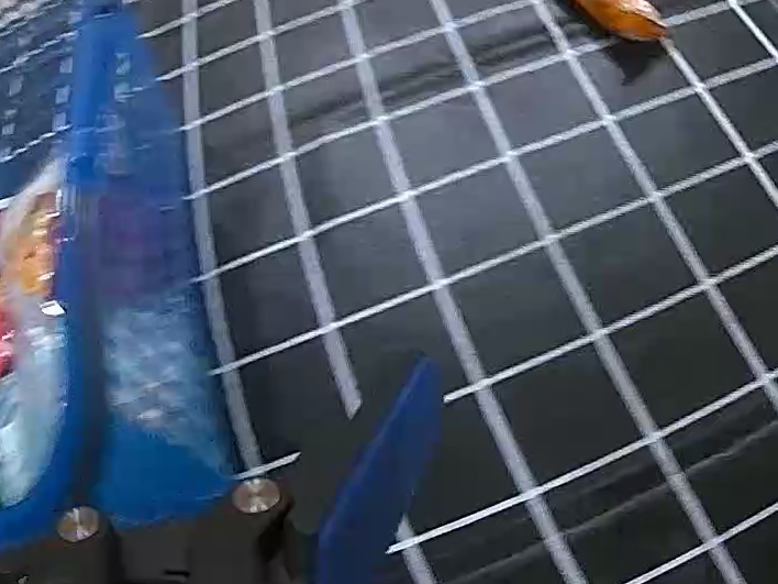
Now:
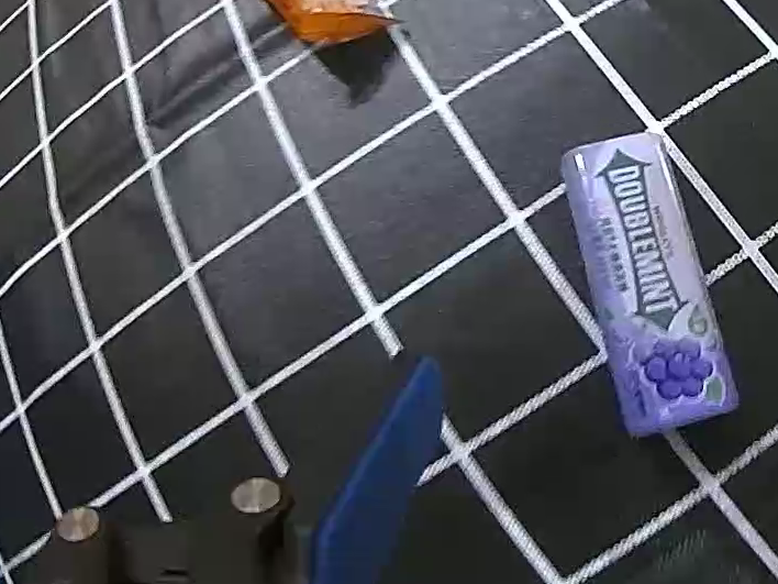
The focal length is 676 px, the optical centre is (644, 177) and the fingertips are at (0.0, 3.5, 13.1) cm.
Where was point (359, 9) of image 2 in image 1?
[652, 18]
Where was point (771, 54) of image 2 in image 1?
out of view
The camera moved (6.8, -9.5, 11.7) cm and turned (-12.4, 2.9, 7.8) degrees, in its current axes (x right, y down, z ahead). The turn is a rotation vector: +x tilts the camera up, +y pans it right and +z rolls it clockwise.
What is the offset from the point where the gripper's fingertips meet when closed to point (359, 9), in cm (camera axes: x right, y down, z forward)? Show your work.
In image 1: (652, 18)
Lens distortion: too large to triangulate
Depth: about 20.2 cm
Right of the camera: about -9.3 cm
Down from the camera: about -5.5 cm
From the fingertips = (right, down, depth) - fingertips = (-9.3, -5.5, 20.2) - (0.0, 3.5, 13.1) = (-9.3, -9.0, 7.1) cm
If I closed now, would that point be between the fingertips? no
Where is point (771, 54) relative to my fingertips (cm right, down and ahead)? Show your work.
In image 1: out of view, so can't triangulate
Depth: about 22.4 cm
Right of the camera: about 4.3 cm
Down from the camera: about -4.2 cm
From the fingertips = (right, down, depth) - fingertips = (4.3, -4.2, 22.4) - (0.0, 3.5, 13.1) = (4.3, -7.7, 9.3) cm
If I closed now, would that point be between the fingertips? no
